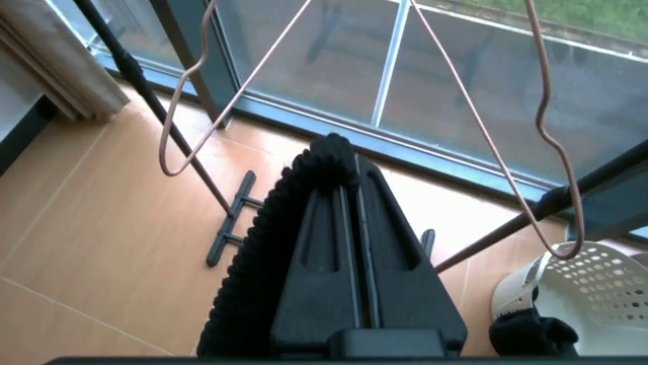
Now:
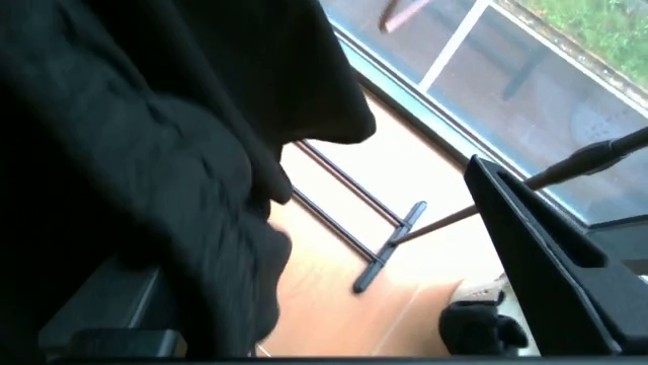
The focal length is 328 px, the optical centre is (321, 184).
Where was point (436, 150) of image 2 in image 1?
[422, 177]
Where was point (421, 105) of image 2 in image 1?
[390, 144]
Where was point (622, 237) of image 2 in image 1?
[613, 197]
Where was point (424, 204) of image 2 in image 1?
[432, 231]
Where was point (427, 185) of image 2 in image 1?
[427, 212]
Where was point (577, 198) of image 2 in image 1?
[560, 174]
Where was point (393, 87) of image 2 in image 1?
[362, 138]
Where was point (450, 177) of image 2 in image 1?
[443, 197]
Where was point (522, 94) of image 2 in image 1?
[476, 111]
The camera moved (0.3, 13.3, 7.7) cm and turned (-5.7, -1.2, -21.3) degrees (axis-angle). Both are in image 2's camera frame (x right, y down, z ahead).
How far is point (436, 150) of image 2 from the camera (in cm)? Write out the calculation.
Same point in image 1: (422, 177)
Lens distortion: small
Without the rotation = (422, 177) rotated by (5.7, 1.2, 21.3) degrees = (431, 184)
Disparity in y = 184 - 150 = 34 px
Pixels from centre = 184 - 184 = 0 px
Depth = (focal length * move down - pixels from centre * move ahead) / disparity = (328 * 13.3 - 0 * 7.7) / 34 = (4362.4 - 0) / 34 = 4362.4 / 34 = 128.3 cm
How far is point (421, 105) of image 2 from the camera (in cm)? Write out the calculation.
Same point in image 1: (390, 144)
Lens distortion: small
Without the rotation = (390, 144) rotated by (5.7, 1.2, 21.3) degrees = (414, 141)
Disparity in y = 141 - 105 = 36 px
Pixels from centre = 141 - 184 = -43 px
Depth = (focal length * move down - pixels from centre * move ahead) / disparity = (328 * 13.3 - (-43) * 7.7) / 36 = (4362.4 - (-331.1)) / 36 = 4693.5 / 36 = 130.4 cm
